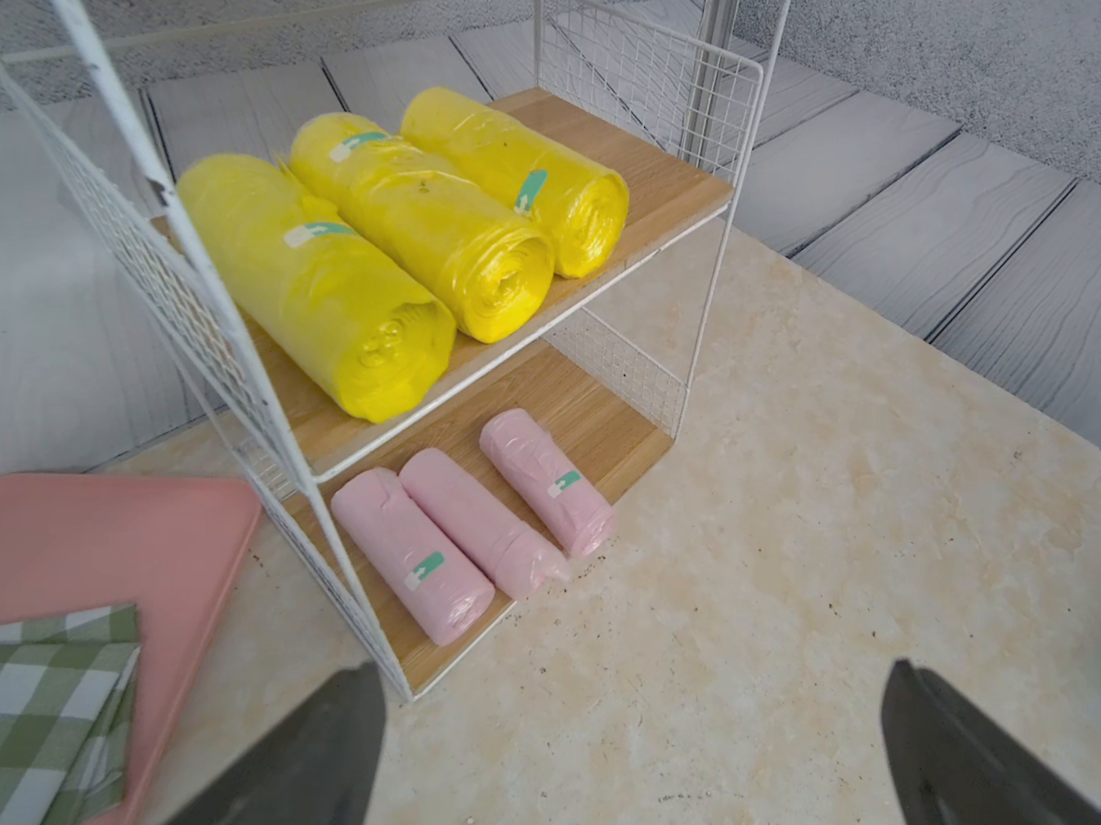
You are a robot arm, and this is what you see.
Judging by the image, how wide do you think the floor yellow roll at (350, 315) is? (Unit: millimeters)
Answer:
~47 mm
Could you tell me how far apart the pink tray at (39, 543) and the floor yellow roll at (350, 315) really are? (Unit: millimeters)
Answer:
~414 mm
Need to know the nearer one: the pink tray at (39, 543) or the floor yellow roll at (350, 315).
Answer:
the floor yellow roll
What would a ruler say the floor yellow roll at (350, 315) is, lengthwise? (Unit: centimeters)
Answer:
~13.8 cm
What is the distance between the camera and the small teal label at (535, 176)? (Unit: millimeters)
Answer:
~261 mm
